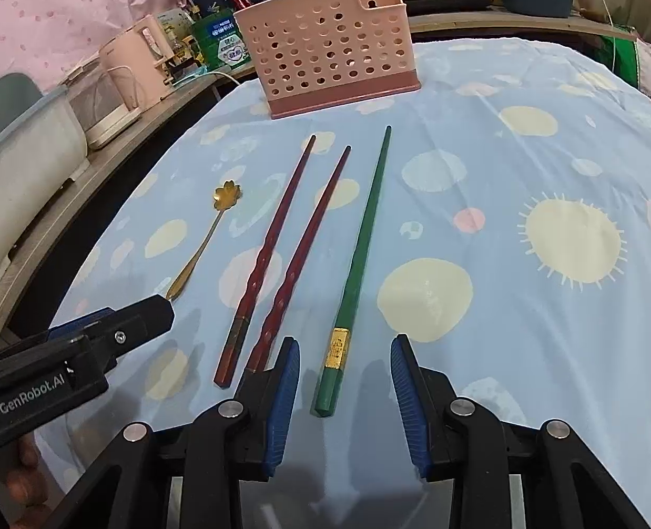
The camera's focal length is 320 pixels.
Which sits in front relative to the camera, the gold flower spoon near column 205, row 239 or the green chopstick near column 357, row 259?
The green chopstick.
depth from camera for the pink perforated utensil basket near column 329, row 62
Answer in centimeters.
31.0 centimeters.
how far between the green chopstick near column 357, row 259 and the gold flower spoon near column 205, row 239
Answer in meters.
0.130 meters.
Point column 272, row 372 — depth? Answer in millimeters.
97 millimeters.
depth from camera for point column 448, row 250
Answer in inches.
6.5 inches.
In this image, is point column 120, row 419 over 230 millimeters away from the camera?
Nope.
